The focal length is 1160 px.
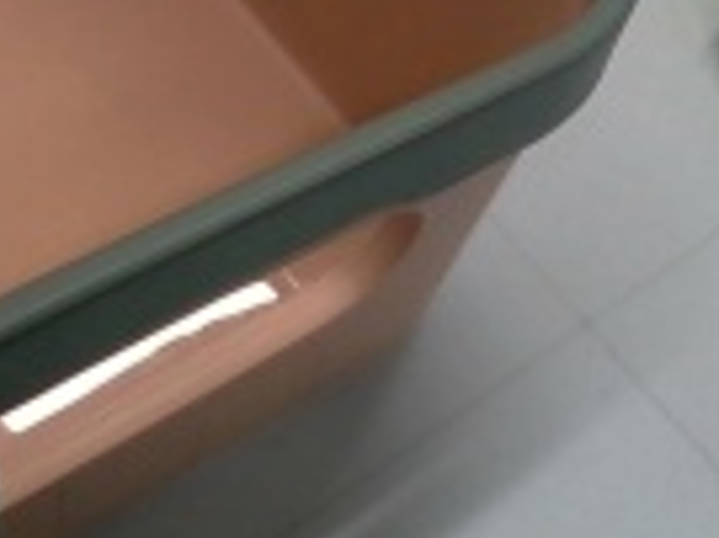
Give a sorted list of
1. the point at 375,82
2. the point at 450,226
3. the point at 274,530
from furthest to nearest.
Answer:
the point at 375,82 → the point at 274,530 → the point at 450,226

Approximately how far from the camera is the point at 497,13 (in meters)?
0.194

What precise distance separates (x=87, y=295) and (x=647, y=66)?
0.633 ft

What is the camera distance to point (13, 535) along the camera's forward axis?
156 mm

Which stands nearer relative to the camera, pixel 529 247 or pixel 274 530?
pixel 274 530

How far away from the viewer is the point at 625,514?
20.7 centimetres

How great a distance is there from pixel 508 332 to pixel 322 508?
0.053 m

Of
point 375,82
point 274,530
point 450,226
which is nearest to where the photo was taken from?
point 450,226

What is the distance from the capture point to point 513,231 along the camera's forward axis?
24.0 cm

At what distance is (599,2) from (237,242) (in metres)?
0.060

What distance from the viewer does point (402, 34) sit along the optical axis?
217 millimetres

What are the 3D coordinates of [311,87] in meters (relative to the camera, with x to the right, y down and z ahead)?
(-0.009, -0.037, 0.247)

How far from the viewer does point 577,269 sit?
237mm

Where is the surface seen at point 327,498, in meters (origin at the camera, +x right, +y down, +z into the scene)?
(-0.005, 0.040, 0.199)

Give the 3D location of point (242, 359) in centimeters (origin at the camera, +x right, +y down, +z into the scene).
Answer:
(-1.5, 1.2, 15.5)

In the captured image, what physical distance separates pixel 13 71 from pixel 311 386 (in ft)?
0.293

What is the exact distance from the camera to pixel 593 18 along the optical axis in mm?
149

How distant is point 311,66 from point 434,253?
82mm

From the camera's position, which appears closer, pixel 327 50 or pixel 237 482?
pixel 237 482

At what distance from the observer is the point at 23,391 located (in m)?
0.116

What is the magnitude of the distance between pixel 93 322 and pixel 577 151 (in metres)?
0.161

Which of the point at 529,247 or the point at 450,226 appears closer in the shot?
the point at 450,226

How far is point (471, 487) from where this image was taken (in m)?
0.205
